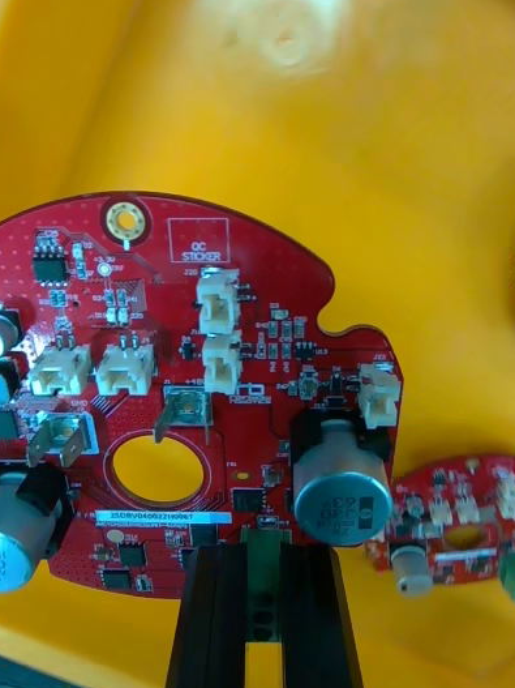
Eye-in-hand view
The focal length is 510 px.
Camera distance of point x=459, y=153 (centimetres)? 17.0 centimetres
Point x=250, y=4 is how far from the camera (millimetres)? 155 millimetres
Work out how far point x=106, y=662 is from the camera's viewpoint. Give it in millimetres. 206 millimetres
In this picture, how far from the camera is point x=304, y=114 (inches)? 6.6 inches
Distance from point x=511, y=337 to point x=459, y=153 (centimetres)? 7.5 centimetres
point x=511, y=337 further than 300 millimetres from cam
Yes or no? no
